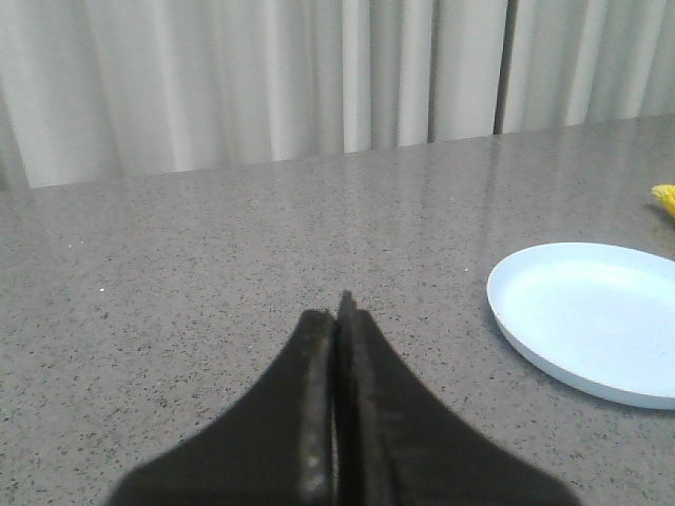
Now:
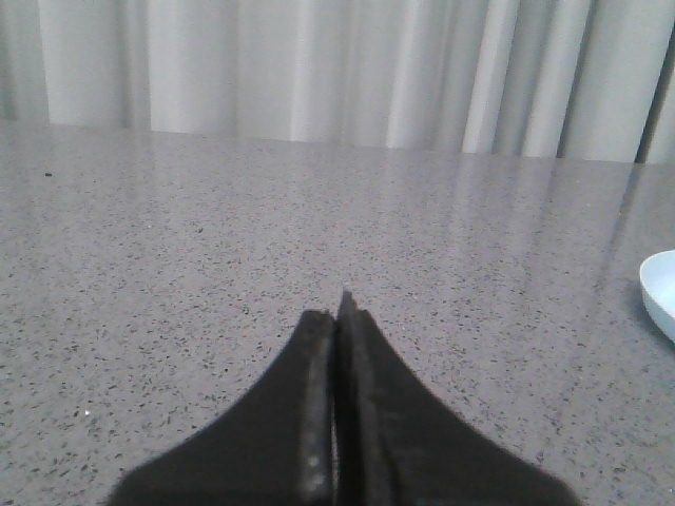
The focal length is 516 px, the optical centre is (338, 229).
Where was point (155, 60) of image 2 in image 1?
[18, 115]
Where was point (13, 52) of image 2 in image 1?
out of view
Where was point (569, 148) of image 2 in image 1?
[437, 129]
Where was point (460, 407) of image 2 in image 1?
hidden
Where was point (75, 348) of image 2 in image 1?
[16, 483]
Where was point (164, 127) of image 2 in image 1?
[43, 179]
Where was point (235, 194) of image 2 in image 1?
[133, 256]
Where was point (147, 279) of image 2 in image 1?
[65, 387]
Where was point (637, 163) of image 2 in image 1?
[496, 136]
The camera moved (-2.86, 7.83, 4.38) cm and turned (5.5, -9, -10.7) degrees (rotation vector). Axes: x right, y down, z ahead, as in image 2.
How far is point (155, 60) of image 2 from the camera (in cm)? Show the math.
In image 1: (18, 115)
Lens distortion: small
Without the rotation = (18, 115) rotated by (-5.5, 9, 10.7) degrees = (145, 128)
Disparity in y = 128 - 60 = 68 px
Pixels from centre = 128 - 229 = -101 px
Depth = (focal length * move down - pixels from centre * move ahead) / disparity = (516 * 7.83 - (-101) * 4.38) / 68 = (4040.28 - (-442.38)) / 68 = 4482.66 / 68 = 65.9 cm
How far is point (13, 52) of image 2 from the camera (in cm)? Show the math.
In image 1: out of view, so can't triangulate
Estimated depth: about 66.1 cm
